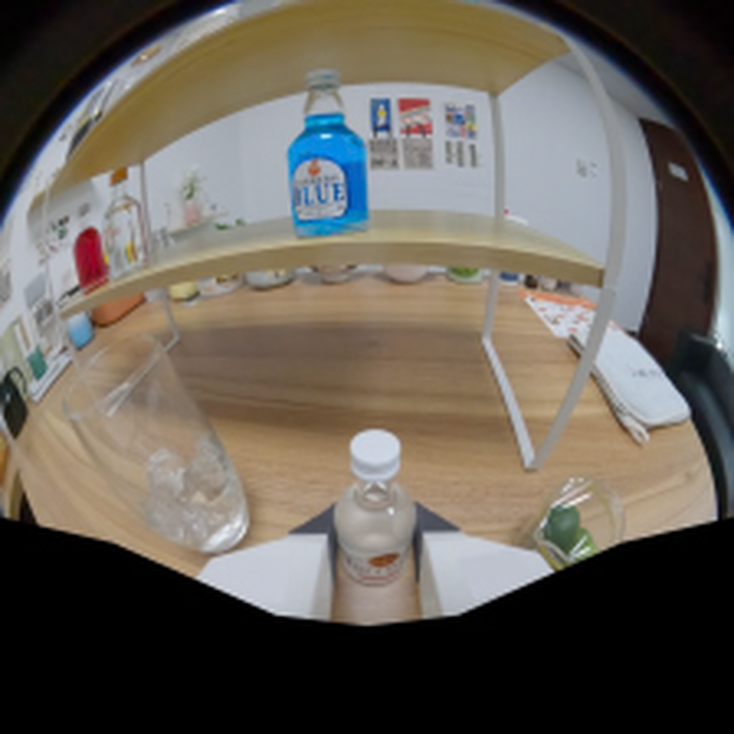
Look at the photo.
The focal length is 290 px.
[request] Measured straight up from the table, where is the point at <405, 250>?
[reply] 0.155 metres
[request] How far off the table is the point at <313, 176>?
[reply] 0.190 metres
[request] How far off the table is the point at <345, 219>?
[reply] 0.167 metres
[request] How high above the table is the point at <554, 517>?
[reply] 0.052 metres
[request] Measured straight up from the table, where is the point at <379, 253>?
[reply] 0.153 metres
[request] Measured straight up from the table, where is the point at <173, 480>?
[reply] 0.090 metres
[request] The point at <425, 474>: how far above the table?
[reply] 0.000 metres
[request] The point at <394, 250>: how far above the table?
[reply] 0.155 metres
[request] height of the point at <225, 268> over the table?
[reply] 0.153 metres
